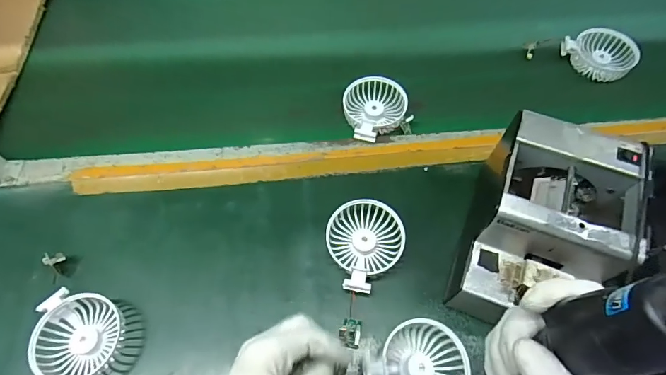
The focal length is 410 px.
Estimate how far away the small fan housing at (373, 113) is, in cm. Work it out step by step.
Edges: (344, 115), (412, 115)
Actual span ~ 9.7 cm
Apparent span = 412 - 344 = 68 px
Depth = focal length * actual span / apparent span = 410 * 9.7 / 68 = 58.5 cm
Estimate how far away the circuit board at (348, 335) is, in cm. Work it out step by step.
Edges: (350, 318), (350, 348)
Actual span ~ 3.3 cm
Apparent span = 348 - 318 = 30 px
Depth = focal length * actual span / apparent span = 410 * 3.3 / 30 = 45.1 cm
